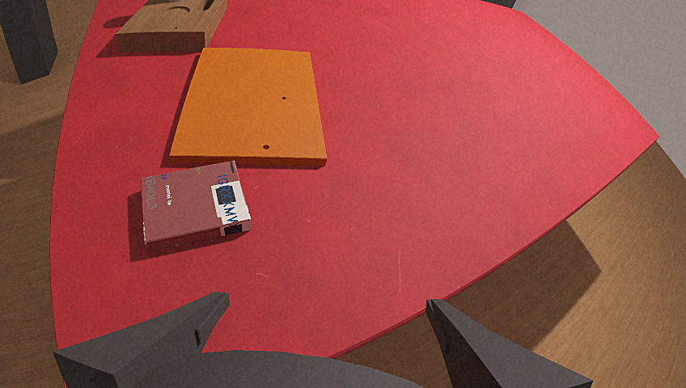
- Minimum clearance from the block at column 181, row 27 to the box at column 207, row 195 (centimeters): 21.4
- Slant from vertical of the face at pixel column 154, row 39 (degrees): 0
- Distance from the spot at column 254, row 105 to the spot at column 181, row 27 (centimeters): 17.6
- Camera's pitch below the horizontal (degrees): 50
